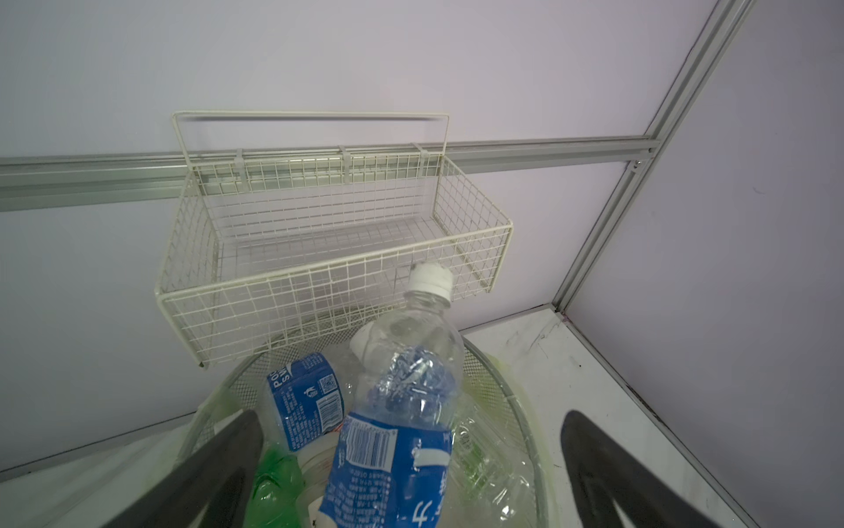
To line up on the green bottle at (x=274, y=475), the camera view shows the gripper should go down.
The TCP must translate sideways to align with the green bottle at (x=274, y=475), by 11.5 cm to the left.
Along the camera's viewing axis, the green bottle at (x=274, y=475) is 24.8 cm out.
